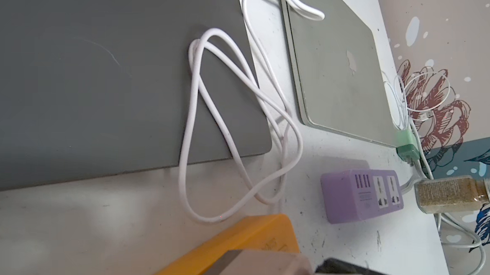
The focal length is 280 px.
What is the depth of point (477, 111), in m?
0.617
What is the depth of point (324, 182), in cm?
28.8
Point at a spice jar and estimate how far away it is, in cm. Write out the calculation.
Position in the image: (461, 193)
Edges: (456, 177), (459, 211)
Size in pixels = sqrt((459 - 456)**2 + (211 - 177)**2) = 34 px
Real size ~ 5.7 cm
Depth = focal length * real size / size in pixels = 280 * 5.7 / 34 = 46.9 cm
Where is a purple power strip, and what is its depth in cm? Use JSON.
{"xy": [360, 193], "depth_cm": 27.8}
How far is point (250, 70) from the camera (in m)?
0.221
